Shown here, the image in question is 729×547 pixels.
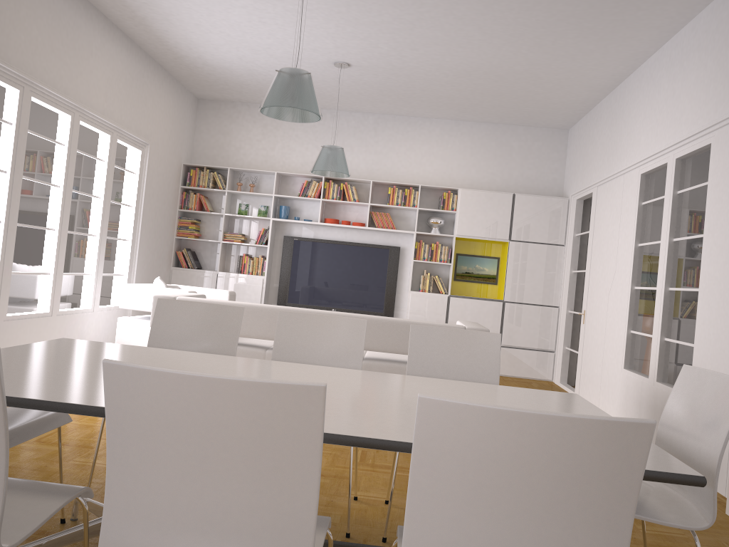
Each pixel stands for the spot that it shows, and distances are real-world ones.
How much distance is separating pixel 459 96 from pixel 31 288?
5.24 meters

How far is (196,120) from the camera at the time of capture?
9.24 m

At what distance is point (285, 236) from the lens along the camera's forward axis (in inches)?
352

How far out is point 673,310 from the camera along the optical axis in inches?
199

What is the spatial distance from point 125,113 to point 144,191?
39.8 inches

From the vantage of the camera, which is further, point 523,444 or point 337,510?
point 337,510

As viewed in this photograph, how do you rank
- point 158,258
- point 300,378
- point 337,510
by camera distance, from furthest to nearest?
point 158,258 → point 337,510 → point 300,378

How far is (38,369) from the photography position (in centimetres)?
218

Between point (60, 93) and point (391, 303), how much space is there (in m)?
4.91

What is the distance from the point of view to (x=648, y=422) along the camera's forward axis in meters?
1.24

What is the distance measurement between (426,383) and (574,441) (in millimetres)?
1484

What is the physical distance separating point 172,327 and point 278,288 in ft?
18.3

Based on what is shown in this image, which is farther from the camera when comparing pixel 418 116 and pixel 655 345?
pixel 418 116

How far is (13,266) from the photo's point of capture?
5.33 meters

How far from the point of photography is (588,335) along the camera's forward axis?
23.3 ft

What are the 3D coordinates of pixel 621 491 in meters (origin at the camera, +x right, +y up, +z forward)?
(0.52, -0.47, 1.29)

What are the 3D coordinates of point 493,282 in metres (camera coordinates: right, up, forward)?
(1.81, -0.31, 8.83)

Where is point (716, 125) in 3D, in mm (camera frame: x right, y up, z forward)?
(2520, 963, 4518)

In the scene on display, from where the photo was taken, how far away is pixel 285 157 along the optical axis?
9.15 metres

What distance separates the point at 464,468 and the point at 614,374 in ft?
17.6

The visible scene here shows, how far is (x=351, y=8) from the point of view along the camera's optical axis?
5.58 meters

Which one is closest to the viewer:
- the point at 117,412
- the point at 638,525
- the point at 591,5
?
the point at 117,412
